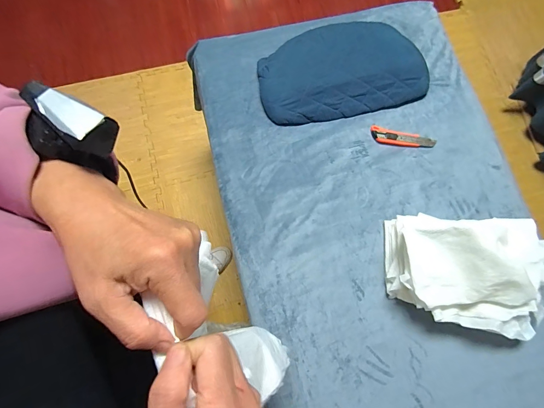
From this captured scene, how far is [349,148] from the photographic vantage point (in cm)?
75.8

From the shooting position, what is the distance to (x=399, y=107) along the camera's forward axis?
77.0 centimetres

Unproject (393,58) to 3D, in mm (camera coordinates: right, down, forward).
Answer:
(295, -355, 736)

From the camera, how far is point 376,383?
0.646 metres

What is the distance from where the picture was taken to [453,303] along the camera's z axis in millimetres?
577

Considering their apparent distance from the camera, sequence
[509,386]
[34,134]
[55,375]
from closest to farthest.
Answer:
[55,375] → [34,134] → [509,386]

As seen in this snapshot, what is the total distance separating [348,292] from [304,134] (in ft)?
1.266

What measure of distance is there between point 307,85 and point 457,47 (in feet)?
3.891

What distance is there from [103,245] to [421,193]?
27.46 inches

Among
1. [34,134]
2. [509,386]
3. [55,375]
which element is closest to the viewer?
[55,375]

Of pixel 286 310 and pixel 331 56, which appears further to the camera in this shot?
pixel 331 56

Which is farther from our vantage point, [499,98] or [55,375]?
[499,98]

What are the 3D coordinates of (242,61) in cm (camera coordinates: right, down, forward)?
(-7.6, -37.4, 81.1)

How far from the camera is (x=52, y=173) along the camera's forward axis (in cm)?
23.5

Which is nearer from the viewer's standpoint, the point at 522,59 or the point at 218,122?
the point at 218,122

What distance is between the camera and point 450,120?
76.4cm

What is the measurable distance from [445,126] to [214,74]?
1.978 feet

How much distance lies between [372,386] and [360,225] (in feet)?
1.094

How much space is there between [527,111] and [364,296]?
1275 millimetres

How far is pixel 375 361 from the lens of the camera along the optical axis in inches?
25.82

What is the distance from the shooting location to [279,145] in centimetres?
76.4

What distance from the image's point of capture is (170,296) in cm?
20.0

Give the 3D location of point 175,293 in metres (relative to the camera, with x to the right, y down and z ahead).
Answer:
(-0.060, 0.056, 0.200)
